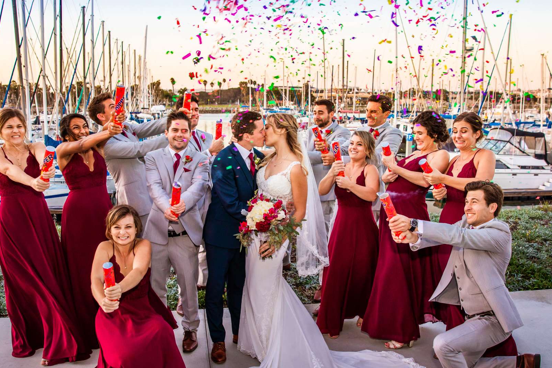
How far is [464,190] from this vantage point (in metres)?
4.66

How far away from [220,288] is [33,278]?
1.64 metres

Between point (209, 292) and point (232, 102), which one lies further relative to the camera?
point (232, 102)

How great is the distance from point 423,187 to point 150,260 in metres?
2.66

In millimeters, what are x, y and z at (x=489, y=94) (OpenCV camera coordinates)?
(13904, -5795, 32974)

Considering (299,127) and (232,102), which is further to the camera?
(232,102)

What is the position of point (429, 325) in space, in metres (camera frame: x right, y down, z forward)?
(1.62, 1.49, 5.27)

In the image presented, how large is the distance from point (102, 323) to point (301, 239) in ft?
6.25

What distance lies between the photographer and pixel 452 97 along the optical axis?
3374 centimetres

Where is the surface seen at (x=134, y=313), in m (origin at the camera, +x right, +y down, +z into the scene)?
(-1.14, 1.05, 4.01)

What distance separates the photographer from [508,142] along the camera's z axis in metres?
19.8

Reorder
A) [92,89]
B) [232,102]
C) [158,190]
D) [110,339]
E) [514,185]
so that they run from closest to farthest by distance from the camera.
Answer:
[110,339] → [158,190] → [232,102] → [514,185] → [92,89]

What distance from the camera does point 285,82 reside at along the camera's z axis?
7781 millimetres

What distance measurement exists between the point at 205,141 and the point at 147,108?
33.1 metres

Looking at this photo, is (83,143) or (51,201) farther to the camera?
(51,201)

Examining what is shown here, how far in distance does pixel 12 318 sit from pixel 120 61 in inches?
1166

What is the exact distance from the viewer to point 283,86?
761cm

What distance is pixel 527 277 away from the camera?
6.65m

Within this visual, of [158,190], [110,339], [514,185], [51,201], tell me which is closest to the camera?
[110,339]

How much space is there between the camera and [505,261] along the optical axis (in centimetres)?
388

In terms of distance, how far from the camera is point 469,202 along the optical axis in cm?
386

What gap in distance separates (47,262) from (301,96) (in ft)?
45.0

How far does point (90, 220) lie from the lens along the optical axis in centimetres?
464
